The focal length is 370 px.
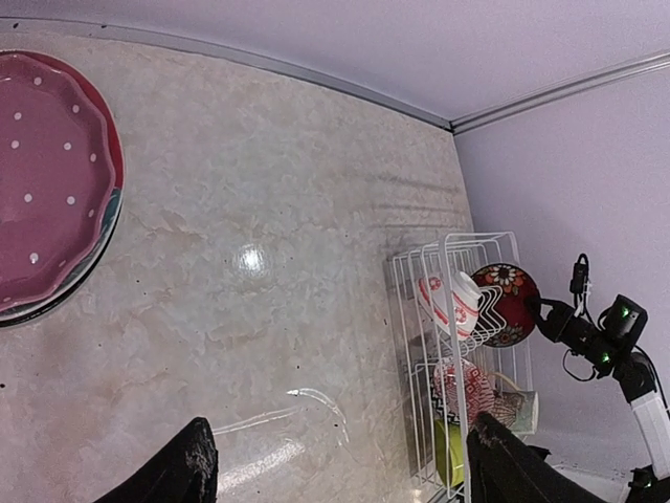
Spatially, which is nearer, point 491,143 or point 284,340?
point 284,340

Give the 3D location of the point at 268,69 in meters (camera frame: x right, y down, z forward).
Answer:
(-0.090, -0.242, 0.446)

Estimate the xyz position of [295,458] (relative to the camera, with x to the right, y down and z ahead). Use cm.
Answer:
(-4.6, 23.4, 37.5)

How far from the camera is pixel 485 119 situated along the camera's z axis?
0.804m

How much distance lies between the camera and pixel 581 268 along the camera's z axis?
1.813ft

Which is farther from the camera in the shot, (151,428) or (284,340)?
(284,340)

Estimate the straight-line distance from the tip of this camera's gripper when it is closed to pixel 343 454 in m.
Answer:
0.390

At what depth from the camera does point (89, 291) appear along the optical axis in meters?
0.262

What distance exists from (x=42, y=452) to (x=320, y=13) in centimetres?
54.2

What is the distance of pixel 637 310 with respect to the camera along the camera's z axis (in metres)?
0.450

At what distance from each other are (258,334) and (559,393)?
734mm

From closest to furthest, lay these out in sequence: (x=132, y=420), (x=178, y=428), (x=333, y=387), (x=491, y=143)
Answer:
(x=132, y=420), (x=178, y=428), (x=333, y=387), (x=491, y=143)

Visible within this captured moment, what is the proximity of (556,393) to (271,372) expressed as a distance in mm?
706

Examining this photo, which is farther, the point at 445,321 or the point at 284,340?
the point at 445,321

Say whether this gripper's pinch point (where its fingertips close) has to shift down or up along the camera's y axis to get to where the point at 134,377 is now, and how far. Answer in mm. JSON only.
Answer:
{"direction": "down", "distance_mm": 58}

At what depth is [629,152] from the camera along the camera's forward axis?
0.589 m

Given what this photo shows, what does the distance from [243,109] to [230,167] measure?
79mm

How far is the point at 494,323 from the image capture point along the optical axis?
629 millimetres

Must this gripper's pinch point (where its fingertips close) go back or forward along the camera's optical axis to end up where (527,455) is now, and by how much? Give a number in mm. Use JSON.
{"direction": "back", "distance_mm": 28}

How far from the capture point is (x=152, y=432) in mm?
276

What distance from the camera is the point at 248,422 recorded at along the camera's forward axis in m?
0.345

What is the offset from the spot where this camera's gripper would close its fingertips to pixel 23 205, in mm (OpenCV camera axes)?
(-222, -83, 100)

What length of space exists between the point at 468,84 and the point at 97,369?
74.4cm

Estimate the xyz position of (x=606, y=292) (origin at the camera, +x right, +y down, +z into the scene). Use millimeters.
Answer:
(579, 87, 643)

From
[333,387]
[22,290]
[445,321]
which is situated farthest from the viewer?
[445,321]

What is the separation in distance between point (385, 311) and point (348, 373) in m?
0.114

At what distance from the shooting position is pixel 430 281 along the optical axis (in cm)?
49.7
